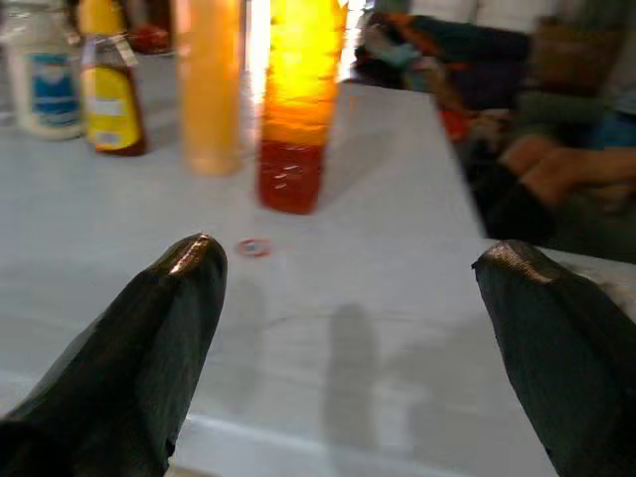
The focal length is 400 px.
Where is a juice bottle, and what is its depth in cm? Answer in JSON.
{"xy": [299, 99], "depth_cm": 28.4}
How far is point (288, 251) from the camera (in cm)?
28.1
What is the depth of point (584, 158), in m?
0.988
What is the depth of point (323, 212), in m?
0.336
